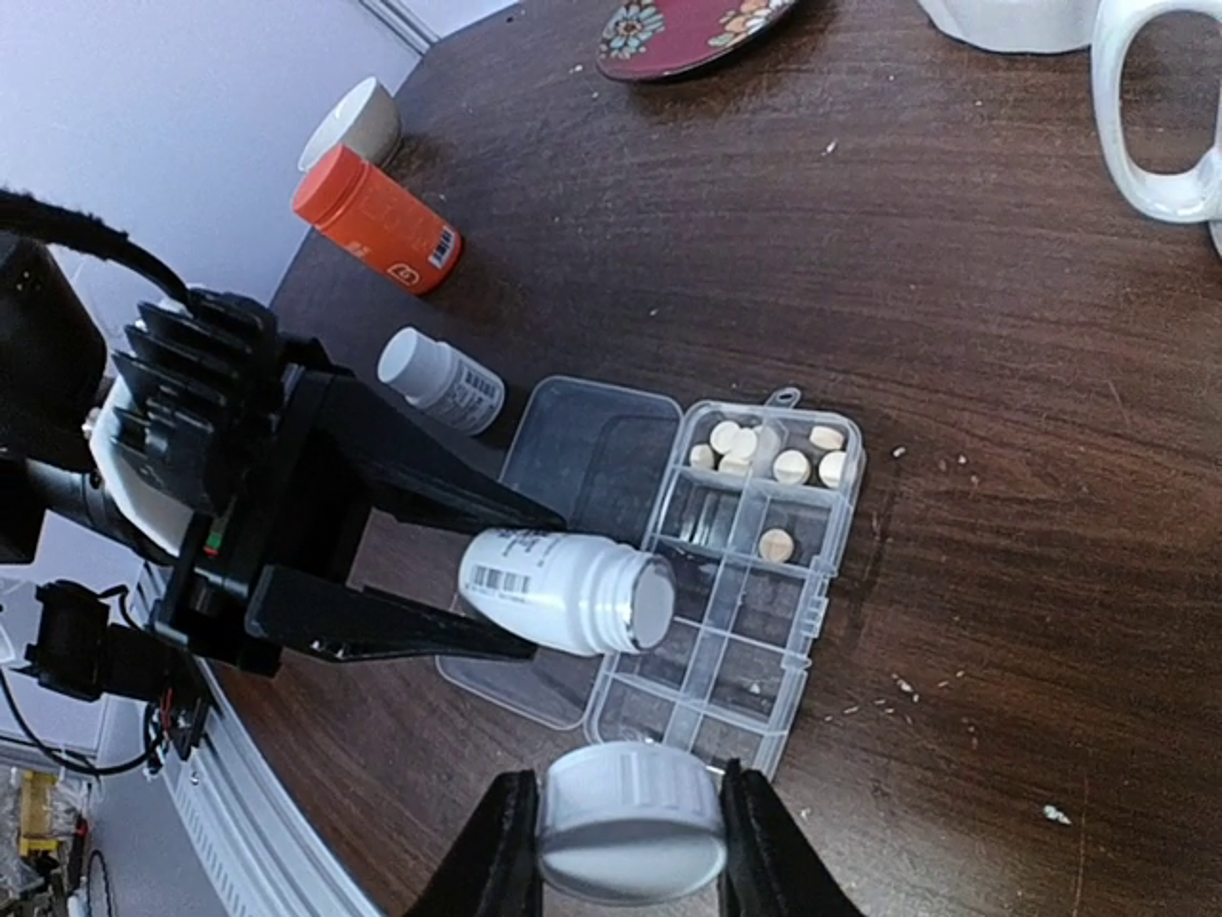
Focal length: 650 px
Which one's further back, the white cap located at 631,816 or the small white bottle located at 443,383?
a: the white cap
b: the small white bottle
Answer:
b
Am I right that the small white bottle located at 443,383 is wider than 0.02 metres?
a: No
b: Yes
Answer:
b
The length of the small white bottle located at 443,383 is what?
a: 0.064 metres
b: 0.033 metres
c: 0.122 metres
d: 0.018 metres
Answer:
a
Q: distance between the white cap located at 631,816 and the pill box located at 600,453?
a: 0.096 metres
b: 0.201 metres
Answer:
b
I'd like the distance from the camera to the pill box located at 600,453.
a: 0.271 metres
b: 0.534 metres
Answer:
a
